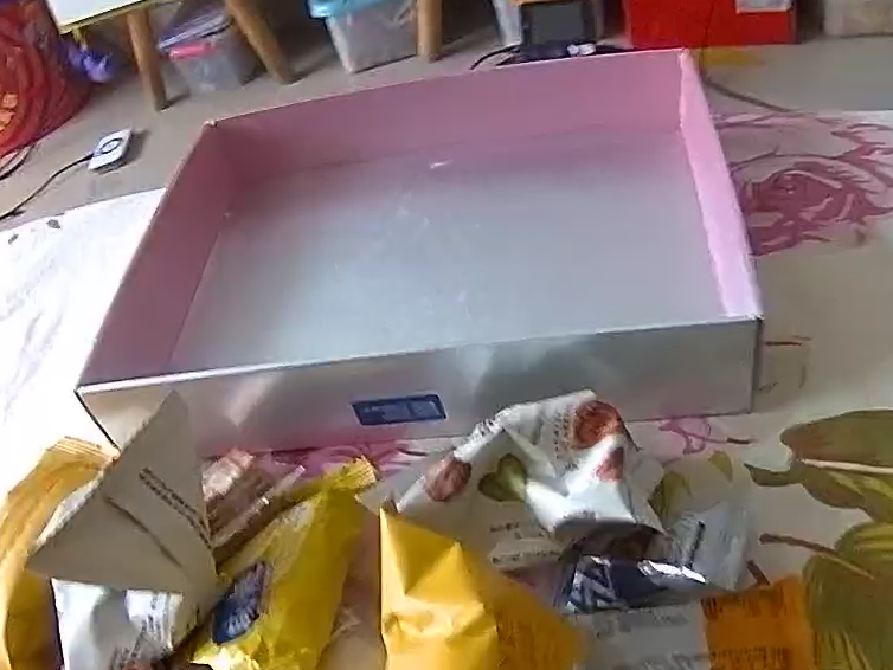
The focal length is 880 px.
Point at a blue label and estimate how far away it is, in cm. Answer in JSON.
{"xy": [424, 405], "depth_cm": 30.9}
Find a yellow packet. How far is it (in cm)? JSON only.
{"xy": [272, 619], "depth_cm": 24.4}
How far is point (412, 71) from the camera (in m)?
1.17
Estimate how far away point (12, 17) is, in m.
1.13
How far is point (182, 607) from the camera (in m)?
0.24
